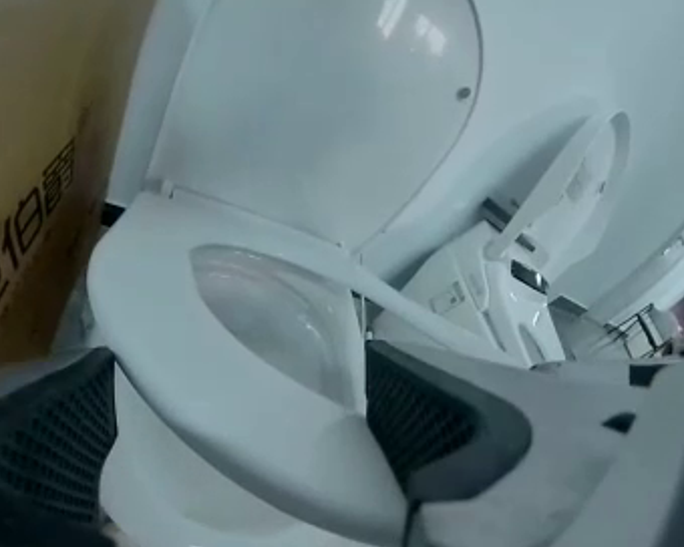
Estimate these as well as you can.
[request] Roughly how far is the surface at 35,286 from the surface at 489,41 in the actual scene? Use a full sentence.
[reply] The surface at 35,286 and the surface at 489,41 sit about 89.5 cm from each other.
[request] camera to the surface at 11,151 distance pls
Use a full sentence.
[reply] The camera sees the surface at 11,151 at a depth of 12.4 cm.
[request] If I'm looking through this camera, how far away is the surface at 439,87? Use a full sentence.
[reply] The surface at 439,87 is at a depth of 33.9 cm.
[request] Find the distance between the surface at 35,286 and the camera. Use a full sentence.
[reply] As far as I can tell, the surface at 35,286 is 26.6 cm from the camera.
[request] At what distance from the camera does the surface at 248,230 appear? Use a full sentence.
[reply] The surface at 248,230 is at a depth of 39.0 cm.
